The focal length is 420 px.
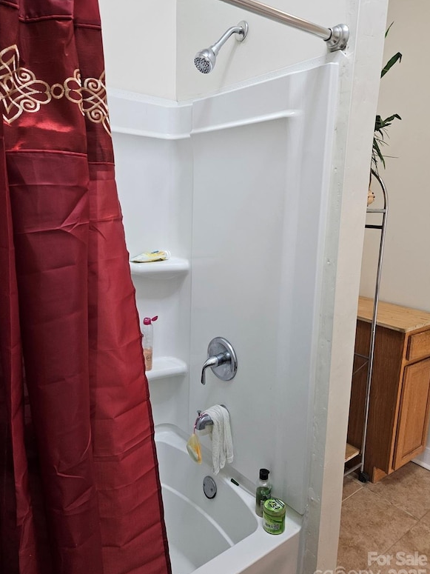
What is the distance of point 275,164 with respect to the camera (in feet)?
3.98

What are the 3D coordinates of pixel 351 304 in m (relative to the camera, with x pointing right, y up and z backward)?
(0.38, -0.05, -1.18)

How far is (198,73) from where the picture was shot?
1.52 meters

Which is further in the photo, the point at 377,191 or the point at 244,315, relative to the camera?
the point at 377,191

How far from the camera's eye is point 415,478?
8.02 ft

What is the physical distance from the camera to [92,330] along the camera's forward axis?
720 mm

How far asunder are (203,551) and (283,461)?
1.73 feet

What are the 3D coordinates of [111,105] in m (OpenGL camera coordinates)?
(-0.36, 0.63, -1.45)

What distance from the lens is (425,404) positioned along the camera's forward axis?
2.41 meters

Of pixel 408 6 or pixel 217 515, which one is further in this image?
pixel 408 6

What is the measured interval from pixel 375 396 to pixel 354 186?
1572mm

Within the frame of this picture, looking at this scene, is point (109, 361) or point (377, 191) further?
point (377, 191)

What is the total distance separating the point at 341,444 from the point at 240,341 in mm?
426

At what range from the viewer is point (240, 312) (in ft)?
4.56

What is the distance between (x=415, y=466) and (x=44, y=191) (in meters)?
2.70

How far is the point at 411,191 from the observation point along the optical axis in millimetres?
2457

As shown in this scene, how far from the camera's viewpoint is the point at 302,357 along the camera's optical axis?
1206 millimetres

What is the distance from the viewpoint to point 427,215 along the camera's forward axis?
2.41 meters

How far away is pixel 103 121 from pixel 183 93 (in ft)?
3.28

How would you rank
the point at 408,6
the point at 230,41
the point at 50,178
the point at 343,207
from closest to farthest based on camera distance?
the point at 50,178 < the point at 343,207 < the point at 230,41 < the point at 408,6

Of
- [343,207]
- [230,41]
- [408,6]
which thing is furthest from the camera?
[408,6]

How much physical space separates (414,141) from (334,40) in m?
1.63

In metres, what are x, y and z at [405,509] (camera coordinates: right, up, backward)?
(0.96, -1.12, -2.17)
